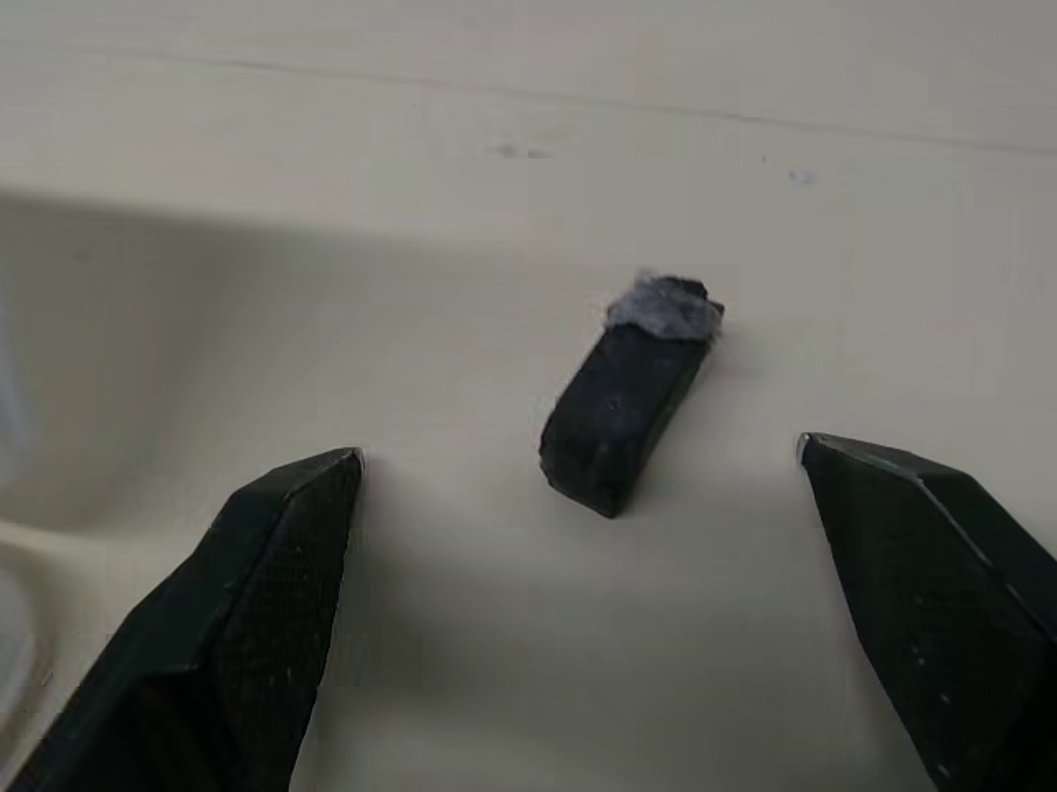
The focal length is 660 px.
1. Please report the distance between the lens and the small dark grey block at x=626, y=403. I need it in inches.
approximately 3.6 inches
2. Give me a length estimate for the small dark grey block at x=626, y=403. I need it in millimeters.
approximately 39 millimeters
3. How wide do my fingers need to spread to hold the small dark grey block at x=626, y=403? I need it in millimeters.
approximately 15 millimeters
